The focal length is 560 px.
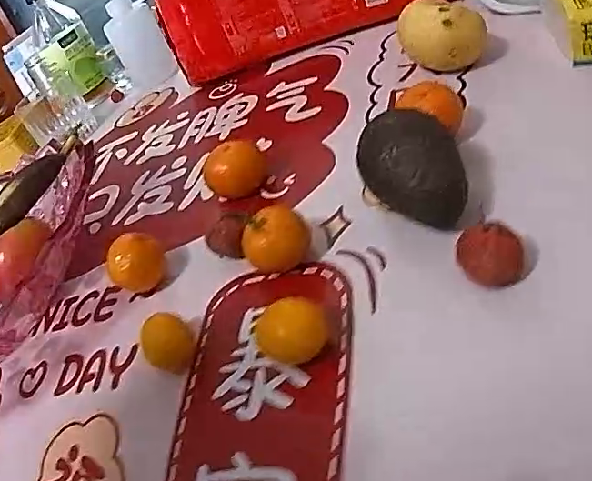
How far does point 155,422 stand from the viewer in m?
0.283

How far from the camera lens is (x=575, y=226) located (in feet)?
0.868

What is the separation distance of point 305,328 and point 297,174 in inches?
6.52

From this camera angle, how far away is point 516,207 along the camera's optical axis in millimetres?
290

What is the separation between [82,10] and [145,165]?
359 mm

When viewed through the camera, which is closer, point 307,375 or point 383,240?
point 307,375

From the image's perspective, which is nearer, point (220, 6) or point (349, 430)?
point (349, 430)

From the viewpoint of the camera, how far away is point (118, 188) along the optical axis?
19.92 inches

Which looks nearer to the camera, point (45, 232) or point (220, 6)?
point (45, 232)

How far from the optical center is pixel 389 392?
0.238m

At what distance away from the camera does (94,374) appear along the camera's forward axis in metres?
0.334

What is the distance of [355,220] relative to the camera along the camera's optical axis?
33.3 cm

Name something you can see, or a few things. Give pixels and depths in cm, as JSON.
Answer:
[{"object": "mandarin", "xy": [290, 328], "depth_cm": 25.5}]

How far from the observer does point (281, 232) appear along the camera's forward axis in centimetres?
30.6

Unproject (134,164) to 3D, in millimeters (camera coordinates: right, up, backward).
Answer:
(-160, 79, -529)

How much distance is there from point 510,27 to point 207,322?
14.52 inches

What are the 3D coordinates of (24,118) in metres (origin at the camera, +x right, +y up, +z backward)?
(-0.344, 0.166, -0.630)

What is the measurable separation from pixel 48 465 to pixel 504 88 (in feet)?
1.311
